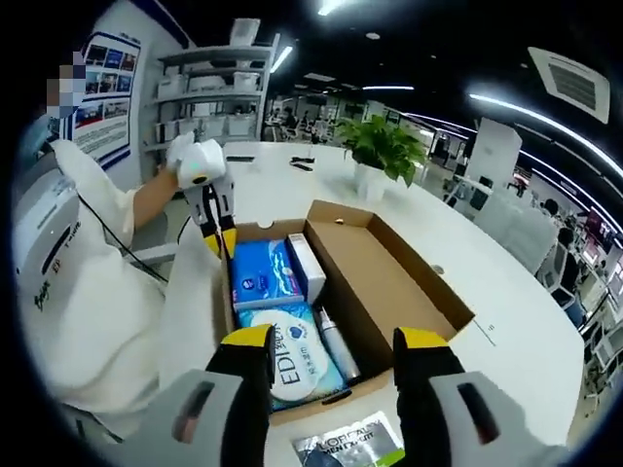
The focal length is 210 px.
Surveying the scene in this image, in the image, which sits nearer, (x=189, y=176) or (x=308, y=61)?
(x=189, y=176)

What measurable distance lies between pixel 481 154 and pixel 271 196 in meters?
5.71

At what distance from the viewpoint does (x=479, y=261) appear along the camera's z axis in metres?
0.56

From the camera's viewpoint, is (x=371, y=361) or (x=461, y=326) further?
(x=461, y=326)

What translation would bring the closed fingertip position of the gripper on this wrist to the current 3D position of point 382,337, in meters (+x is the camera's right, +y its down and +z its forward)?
(0.047, 0.053, 0.071)

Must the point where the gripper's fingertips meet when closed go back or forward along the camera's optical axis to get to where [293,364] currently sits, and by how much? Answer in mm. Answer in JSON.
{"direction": "forward", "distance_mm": 50}

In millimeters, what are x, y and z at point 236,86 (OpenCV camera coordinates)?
(-1000, -1643, 1604)

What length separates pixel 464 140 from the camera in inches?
165.22

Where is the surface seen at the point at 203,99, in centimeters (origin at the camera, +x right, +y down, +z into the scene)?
(-154.7, -171.5, 176.4)

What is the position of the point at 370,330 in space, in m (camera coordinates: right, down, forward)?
(0.049, 0.108, 0.217)

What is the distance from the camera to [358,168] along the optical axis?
0.78m

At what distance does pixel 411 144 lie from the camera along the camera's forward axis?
0.66 m

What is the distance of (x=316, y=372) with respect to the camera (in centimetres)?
17.6

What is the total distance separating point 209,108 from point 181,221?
2.80 meters

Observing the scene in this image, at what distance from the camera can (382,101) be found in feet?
15.49

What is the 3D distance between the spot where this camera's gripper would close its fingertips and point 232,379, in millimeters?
85

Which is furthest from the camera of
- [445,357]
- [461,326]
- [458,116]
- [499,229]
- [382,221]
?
[458,116]

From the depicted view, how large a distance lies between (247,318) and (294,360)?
0.259ft

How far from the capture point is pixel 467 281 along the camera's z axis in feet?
1.50

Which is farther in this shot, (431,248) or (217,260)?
(431,248)

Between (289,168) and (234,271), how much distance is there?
30.78 inches

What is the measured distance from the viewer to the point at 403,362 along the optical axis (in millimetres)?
76

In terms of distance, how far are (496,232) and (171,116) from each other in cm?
480.2

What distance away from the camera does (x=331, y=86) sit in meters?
4.59

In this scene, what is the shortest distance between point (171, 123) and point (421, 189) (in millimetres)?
2612

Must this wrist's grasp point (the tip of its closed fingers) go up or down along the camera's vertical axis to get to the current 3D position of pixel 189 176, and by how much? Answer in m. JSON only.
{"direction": "up", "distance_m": 0.137}

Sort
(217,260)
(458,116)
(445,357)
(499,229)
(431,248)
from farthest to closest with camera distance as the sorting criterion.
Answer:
(458,116) → (499,229) → (431,248) → (217,260) → (445,357)
